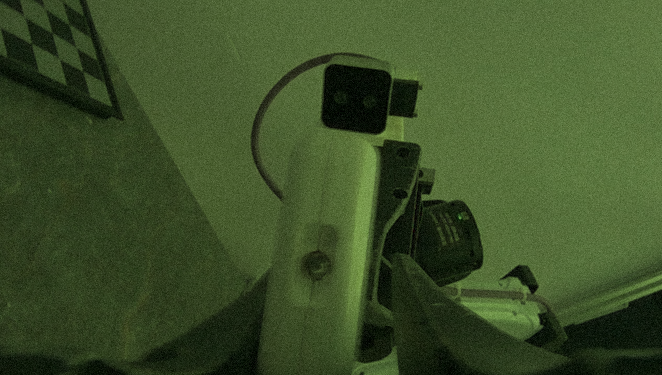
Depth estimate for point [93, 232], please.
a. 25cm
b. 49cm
b
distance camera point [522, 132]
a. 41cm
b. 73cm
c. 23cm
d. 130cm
b
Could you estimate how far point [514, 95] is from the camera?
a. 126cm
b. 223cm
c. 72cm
c
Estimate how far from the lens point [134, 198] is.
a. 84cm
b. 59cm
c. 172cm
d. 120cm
b
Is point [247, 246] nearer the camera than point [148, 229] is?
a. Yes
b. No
b
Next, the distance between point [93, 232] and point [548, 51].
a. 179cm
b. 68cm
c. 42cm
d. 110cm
b
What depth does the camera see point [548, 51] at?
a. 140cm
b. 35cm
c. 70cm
c
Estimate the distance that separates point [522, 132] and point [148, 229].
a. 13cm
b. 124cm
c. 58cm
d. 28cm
c
